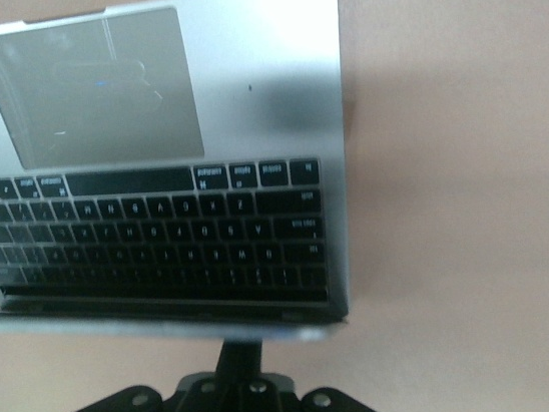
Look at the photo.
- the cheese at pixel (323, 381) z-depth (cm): not in frame
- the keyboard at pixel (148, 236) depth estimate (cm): 27.2
